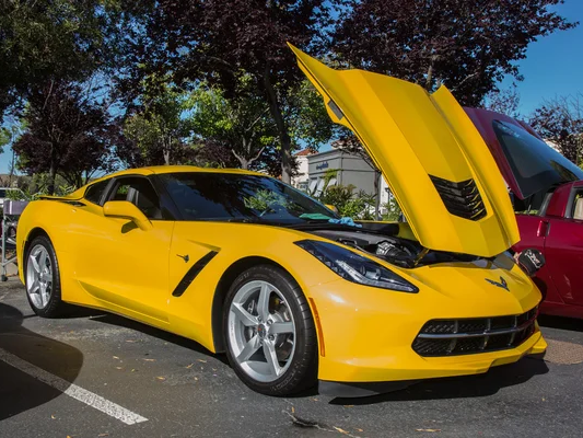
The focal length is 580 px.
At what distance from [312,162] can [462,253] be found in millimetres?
43529

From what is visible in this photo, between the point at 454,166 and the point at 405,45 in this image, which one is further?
the point at 405,45

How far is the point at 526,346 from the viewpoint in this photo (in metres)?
3.41

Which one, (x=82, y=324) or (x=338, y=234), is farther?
(x=82, y=324)

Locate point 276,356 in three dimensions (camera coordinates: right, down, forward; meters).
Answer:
(-0.09, 0.77, 3.29)

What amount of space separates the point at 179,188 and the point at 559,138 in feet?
58.2

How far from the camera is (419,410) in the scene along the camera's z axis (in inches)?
125

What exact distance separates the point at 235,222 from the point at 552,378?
2314 millimetres

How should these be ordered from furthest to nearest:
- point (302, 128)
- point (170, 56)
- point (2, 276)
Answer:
point (302, 128) → point (170, 56) → point (2, 276)

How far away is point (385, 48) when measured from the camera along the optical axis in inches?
411

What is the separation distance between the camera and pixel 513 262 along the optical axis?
4061 mm

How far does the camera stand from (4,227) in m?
8.07

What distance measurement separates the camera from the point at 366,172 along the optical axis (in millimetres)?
43538

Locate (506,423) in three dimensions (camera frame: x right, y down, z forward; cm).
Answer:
(110, 104, 299)

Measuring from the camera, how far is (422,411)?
3.15 meters

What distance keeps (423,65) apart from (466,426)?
869cm

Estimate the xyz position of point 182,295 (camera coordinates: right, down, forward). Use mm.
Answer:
(-707, 491, 3763)

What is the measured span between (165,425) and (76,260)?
7.85 feet

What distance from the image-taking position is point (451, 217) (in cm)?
361

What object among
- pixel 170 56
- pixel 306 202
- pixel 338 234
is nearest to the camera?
pixel 338 234

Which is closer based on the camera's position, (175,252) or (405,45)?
(175,252)

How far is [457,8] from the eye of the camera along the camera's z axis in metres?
9.93

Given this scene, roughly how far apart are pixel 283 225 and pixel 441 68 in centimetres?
799
